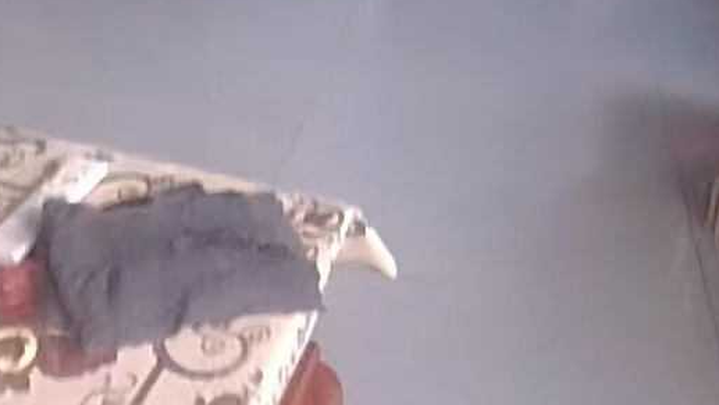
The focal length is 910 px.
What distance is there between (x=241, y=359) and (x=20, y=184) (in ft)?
0.956

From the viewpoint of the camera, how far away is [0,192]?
0.818 m

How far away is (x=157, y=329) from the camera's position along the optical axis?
2.262ft

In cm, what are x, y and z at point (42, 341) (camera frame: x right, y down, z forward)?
(-22.4, 9.8, 67.5)

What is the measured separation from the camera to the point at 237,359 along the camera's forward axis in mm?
679

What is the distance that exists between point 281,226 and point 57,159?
23.0 centimetres

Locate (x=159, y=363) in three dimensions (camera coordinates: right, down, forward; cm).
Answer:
(-14.2, 11.4, 67.1)

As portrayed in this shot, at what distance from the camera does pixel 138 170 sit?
0.858 m

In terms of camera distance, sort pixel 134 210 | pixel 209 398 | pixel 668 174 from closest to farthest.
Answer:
pixel 209 398
pixel 134 210
pixel 668 174

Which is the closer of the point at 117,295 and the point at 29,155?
the point at 117,295

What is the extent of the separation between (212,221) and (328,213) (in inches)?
4.56

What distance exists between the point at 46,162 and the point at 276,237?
24.4 cm

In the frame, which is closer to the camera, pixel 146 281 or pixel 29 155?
pixel 146 281

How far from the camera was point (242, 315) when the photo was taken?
709mm

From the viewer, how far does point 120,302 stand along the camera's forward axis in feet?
2.283

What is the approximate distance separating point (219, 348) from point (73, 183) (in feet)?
0.741

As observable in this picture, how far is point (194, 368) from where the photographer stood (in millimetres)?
672

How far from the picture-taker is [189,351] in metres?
0.681

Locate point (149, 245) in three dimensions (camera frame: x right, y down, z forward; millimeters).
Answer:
(-162, 33, 725)

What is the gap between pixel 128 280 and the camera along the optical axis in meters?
0.706

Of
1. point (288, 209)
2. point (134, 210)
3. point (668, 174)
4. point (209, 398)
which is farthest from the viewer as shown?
point (668, 174)

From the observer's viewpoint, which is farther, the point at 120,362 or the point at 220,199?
the point at 220,199

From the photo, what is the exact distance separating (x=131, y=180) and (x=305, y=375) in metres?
0.251
